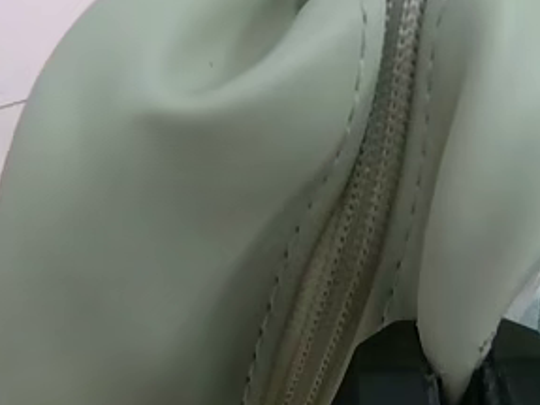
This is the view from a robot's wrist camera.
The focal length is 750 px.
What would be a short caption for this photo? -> Close-up of a pale green zippered item
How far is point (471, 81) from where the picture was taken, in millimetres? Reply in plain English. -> In this image, the depth of point (471, 81) is roughly 85 millimeters.
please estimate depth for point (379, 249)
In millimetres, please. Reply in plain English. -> The camera sees point (379, 249) at a depth of 93 millimeters.
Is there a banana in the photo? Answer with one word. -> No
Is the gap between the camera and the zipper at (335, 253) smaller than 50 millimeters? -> nope
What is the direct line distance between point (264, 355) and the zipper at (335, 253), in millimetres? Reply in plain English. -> The estimated distance from the zipper at (335, 253) to point (264, 355) is 17 millimeters.
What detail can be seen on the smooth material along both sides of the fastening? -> A dashed line of stitching runs along each side.
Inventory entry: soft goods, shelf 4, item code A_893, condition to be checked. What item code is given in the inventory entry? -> A_893
